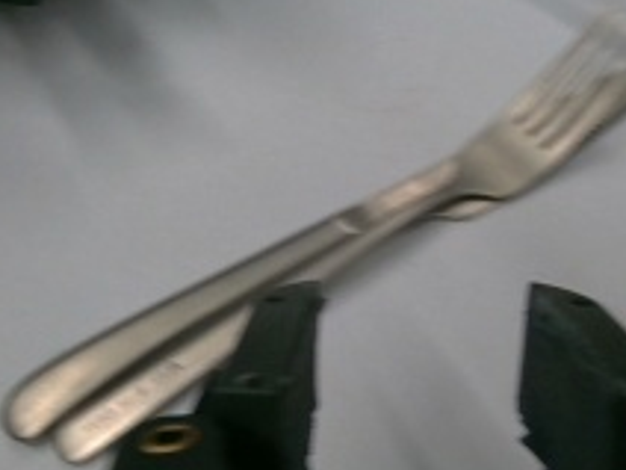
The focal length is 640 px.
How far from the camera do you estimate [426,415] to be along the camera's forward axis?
15.1cm

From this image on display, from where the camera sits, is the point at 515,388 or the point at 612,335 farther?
the point at 515,388

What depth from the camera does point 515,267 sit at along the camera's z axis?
0.17m

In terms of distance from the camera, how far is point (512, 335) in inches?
6.21

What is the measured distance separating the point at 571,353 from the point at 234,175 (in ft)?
0.51

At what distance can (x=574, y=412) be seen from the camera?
0.08m

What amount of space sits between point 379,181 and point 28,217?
0.405 feet

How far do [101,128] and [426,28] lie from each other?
12.7 cm

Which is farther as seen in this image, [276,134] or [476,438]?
[276,134]

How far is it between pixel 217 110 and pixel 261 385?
0.587 ft

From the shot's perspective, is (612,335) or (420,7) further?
(420,7)

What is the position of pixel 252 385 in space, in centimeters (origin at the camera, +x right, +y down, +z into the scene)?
(-0.7, 1.8, 7.5)

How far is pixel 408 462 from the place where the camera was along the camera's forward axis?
0.14 m

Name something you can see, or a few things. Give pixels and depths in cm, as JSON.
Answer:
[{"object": "fork", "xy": [512, 158], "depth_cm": 18.9}]

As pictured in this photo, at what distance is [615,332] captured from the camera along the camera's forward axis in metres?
0.08

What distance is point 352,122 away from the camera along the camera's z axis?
0.720 ft

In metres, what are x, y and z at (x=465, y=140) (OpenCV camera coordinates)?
(0.048, -0.030, 0.202)

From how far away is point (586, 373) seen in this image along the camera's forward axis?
0.239 feet
